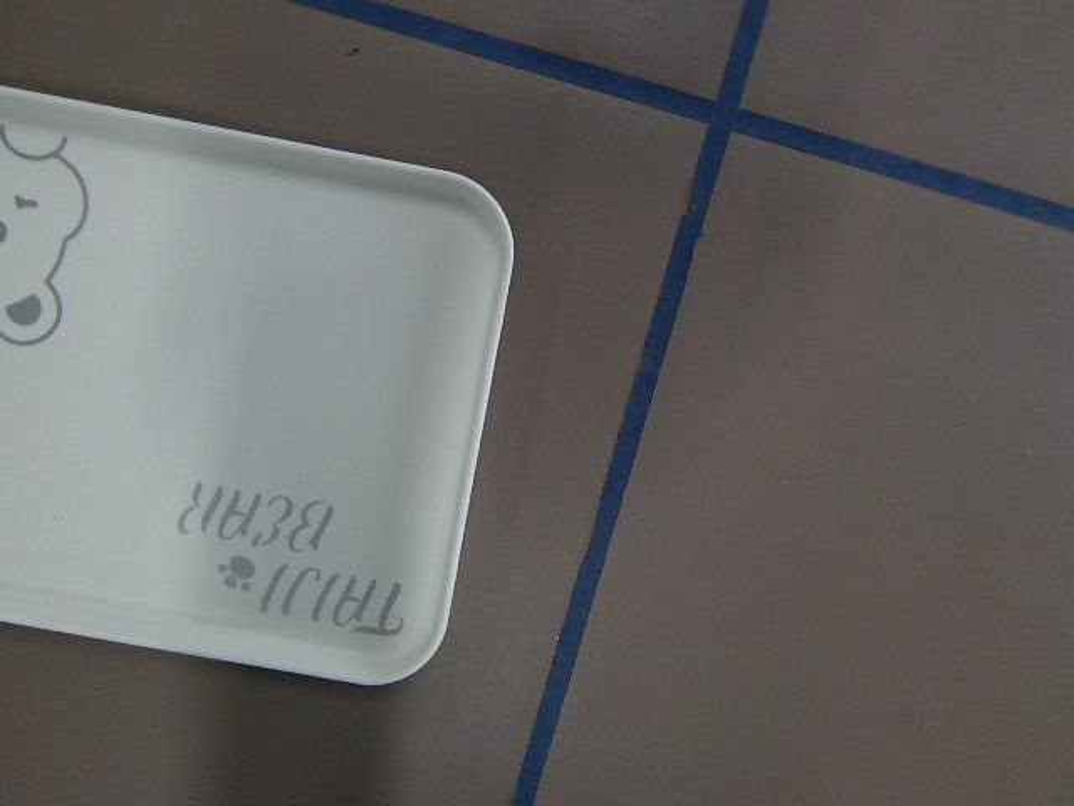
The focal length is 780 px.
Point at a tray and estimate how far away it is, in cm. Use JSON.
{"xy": [252, 323], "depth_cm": 33.6}
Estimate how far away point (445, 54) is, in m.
0.330
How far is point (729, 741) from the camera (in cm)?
35.9
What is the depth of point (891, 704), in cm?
36.0
